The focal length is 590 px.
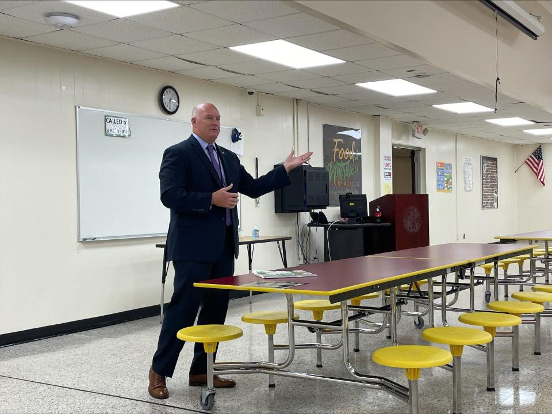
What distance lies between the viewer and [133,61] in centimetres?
562

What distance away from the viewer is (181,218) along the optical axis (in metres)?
3.16

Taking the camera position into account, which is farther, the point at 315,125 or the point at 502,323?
the point at 315,125

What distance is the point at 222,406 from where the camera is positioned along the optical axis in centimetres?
303

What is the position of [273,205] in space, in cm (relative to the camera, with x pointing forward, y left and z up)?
(759, 3, 2)

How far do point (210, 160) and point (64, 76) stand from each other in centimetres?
252

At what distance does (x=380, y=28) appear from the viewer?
15.6 ft

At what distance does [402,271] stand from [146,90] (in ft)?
12.1

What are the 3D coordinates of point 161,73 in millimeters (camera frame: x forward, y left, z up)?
(6059, 1167, 1367)

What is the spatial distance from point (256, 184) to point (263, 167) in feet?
12.6

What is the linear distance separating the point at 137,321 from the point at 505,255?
3.33 meters

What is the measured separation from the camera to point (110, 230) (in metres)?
5.48

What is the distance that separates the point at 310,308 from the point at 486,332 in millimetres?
1017

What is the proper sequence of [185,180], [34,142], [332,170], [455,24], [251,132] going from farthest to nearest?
[332,170] > [251,132] > [455,24] > [34,142] > [185,180]

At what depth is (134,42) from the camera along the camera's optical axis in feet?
16.2

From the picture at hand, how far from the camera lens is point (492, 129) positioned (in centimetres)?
1160

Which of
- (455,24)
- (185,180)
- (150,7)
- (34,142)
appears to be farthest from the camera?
(455,24)

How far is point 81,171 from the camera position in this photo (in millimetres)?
5258

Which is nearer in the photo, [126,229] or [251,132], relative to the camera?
[126,229]

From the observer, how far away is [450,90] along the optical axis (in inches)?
288

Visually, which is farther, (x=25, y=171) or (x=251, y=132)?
(x=251, y=132)

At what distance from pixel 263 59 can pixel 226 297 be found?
296cm

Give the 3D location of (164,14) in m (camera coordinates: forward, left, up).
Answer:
(4.27, 0.80, 1.39)
